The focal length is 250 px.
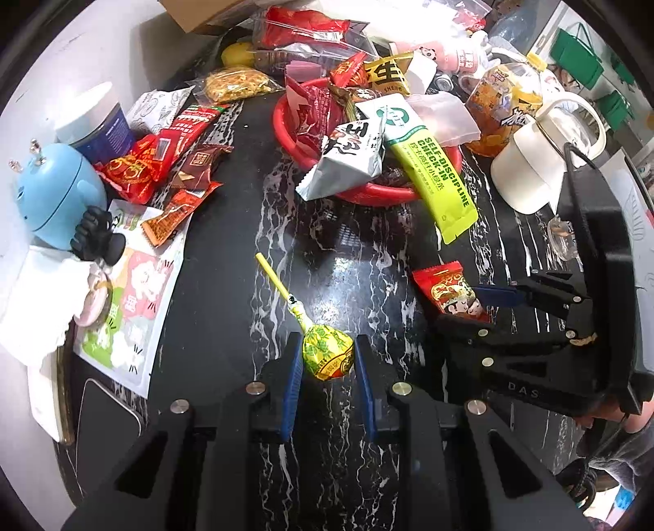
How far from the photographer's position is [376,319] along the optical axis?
0.632 ft

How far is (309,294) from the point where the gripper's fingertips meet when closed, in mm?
65

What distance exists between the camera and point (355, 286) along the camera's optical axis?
0.199 meters

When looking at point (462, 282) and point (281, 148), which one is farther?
point (281, 148)

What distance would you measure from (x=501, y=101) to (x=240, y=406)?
386mm

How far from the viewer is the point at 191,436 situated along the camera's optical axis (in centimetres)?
5.6

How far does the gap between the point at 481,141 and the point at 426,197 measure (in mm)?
229

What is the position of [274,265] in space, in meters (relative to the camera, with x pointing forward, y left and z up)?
(0.195, 0.040, 0.009)

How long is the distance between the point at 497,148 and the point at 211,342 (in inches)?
16.74

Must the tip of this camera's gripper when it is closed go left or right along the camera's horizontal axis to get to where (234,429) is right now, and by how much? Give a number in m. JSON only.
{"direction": "left", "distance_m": 0.026}

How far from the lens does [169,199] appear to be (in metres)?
0.198

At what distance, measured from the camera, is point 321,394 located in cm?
16.8

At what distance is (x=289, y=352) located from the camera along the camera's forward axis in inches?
4.05

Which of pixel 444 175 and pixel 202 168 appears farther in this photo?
pixel 202 168

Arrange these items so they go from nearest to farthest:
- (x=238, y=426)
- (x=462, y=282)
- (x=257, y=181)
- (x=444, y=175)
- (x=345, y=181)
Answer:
(x=238, y=426)
(x=345, y=181)
(x=444, y=175)
(x=462, y=282)
(x=257, y=181)

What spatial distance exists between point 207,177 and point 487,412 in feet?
0.798

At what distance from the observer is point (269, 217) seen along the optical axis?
20.8cm

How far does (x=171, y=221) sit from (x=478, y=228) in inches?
12.22

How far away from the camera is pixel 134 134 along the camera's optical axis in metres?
0.204

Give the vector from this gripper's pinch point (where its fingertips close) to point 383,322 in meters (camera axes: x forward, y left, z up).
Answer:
(0.063, -0.046, -0.001)

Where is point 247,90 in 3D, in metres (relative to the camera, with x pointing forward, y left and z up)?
(0.250, 0.102, 0.243)

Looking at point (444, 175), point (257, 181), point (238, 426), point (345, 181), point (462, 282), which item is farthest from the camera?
point (257, 181)

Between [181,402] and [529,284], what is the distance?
0.749 feet

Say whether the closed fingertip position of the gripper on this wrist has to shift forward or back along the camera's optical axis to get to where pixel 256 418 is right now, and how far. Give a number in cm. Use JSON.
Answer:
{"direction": "back", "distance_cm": 6.3}

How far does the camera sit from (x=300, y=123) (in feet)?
0.619

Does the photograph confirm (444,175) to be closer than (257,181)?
Yes

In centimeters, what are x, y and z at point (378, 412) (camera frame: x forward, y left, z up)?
(7.1, -1.7, -4.4)
